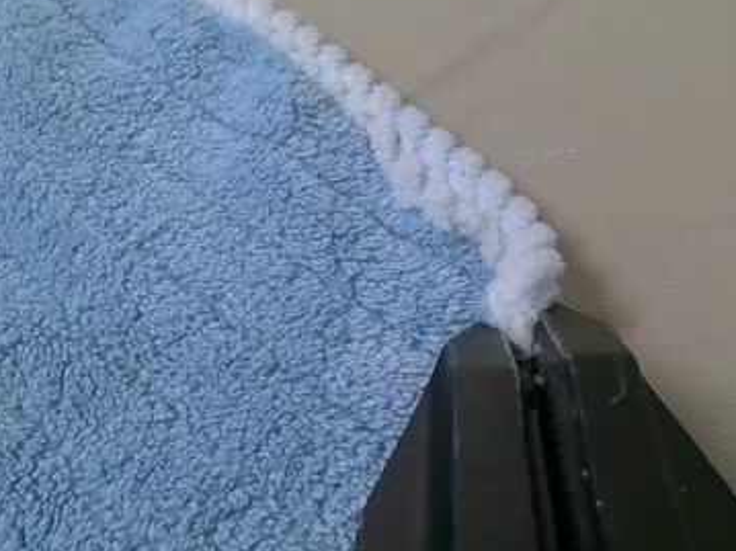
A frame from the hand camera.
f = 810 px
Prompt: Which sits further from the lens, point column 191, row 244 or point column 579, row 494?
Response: point column 191, row 244

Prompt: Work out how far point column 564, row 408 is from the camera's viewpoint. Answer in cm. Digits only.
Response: 7.1

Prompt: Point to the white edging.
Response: column 452, row 181

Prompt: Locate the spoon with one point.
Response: no spoon visible

